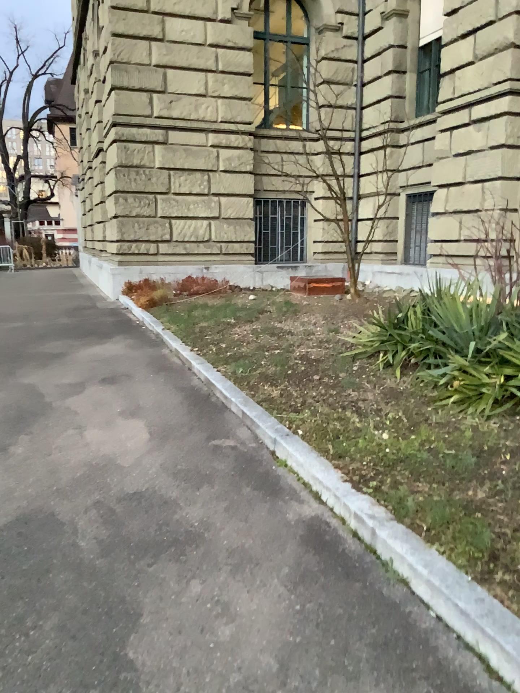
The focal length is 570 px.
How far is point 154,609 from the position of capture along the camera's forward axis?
2.25m

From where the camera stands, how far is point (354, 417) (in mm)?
4219

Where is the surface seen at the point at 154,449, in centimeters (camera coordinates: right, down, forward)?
(-71, 75, 389)

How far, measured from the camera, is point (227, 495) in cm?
322

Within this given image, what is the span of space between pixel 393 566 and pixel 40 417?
124 inches

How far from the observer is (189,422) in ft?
14.5

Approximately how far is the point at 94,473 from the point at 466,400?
2.75m

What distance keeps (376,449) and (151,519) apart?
1.47m

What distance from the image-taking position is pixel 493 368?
436 centimetres

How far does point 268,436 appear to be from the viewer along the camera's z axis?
12.8 feet

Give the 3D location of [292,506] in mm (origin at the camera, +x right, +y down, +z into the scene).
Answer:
(182, 906, 3100)

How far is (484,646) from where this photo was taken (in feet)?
6.37

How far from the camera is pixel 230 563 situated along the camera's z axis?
2568 mm

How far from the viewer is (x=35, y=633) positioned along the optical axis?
212cm

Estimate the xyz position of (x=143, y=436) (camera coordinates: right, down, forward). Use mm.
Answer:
(-834, 701, 4141)

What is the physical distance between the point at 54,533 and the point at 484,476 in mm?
2249

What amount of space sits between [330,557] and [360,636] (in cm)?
51

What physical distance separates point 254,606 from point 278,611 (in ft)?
0.33
